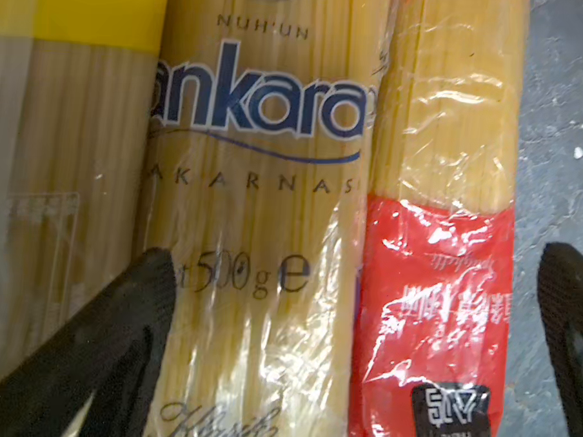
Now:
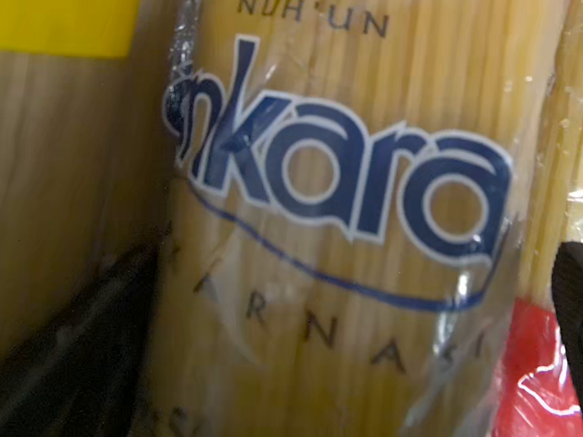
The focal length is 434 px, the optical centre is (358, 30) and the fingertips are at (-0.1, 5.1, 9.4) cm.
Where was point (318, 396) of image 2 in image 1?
[290, 209]
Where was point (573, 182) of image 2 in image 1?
[406, 123]
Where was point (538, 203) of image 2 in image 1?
[386, 137]
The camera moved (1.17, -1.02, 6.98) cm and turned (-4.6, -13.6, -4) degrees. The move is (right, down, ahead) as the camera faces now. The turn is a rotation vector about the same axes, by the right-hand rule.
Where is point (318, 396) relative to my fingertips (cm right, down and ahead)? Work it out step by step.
In image 1: (290, 209)
Lens distortion: small
Corrected for the turn = (290, 209) rotated by (4.6, 13.6, 4) degrees = (383, 166)
Shift in y = 166 − 396 = -230 px
Pixels from centre = 166 − 30 = 136 px
Depth = (focal length × move down − pixels from centre × move ahead) ÷ shift = (434 × (-1.02) − 136 × 6.98) ÷ (-230) = (-442.68 − 949.28) ÷ (-230) = -1391.96 ÷ (-230) = 6.1 cm
Right of the camera ≈ -0.6 cm
Down from the camera ≈ 4.8 cm
Offset = (right, down, depth) − fingertips = (-0.6, 4.8, 6.1) − (-0.1, 5.1, 9.4) = (-0.5, -0.3, -3.3) cm
Between the fingers? maybe
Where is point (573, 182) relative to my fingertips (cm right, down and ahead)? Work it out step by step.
In image 1: (406, 123)
Lens distortion: small
Corrected for the turn = (406, 123) rotated by (4.6, 13.6, 4) degrees = (508, 98)
Shift in y = 98 − 182 = -84 px
Pixels from centre = 98 − 30 = 68 px
Depth = (focal length × move down − pixels from centre × move ahead) ÷ shift = (434 × (-1.02) − 68 × 6.98) ÷ (-84) = (-442.68 − 474.64) ÷ (-84) = -917.32 ÷ (-84) = 10.9 cm
Right of the camera ≈ 5.4 cm
Down from the camera ≈ 3.6 cm
Offset = (right, down, depth) − fingertips = (5.4, 3.6, 10.9) − (-0.1, 5.1, 9.4) = (5.5, -1.5, 1.5) cm
Between the fingers? no
